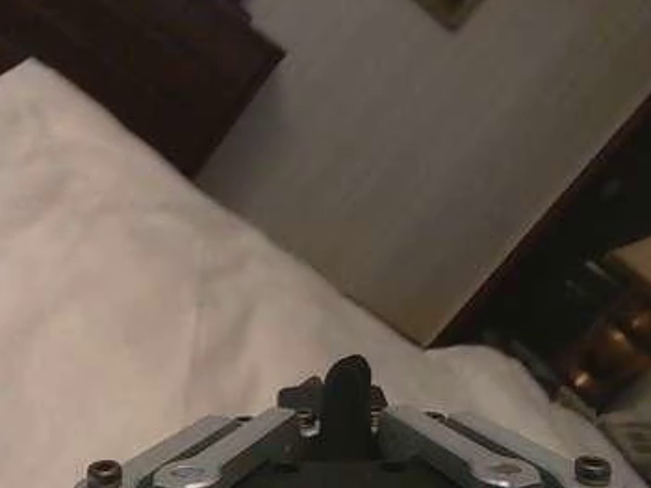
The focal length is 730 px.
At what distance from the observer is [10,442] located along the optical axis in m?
0.51

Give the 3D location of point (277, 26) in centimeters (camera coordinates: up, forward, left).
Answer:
(92.4, 308.5, 20.3)

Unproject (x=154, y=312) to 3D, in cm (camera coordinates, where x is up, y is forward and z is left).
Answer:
(-7.7, 80.9, 19.0)

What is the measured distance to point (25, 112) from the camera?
1082mm

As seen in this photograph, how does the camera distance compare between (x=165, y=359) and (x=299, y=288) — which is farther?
(x=299, y=288)

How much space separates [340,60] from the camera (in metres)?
3.18

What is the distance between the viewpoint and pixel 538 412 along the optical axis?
1.43m

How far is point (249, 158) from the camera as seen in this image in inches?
128.64

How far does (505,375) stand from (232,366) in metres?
0.89

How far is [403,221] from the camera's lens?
3482 millimetres

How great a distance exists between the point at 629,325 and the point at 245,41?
5.318ft

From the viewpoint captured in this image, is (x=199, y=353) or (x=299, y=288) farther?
(x=299, y=288)

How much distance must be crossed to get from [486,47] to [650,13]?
29.93 inches

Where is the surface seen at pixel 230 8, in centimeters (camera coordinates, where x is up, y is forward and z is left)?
(85.1, 260.6, 33.9)

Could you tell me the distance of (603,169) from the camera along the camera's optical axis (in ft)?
11.15

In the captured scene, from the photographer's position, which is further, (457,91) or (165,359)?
(457,91)

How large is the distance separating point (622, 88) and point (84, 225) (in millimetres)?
3112

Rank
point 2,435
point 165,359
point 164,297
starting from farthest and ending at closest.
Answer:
point 164,297, point 165,359, point 2,435

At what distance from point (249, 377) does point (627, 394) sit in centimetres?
205.4

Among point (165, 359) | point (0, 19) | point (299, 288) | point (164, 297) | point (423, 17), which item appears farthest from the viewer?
point (423, 17)

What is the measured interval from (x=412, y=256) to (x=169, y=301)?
108.72 inches

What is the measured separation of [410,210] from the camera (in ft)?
11.38

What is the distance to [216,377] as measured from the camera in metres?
0.78
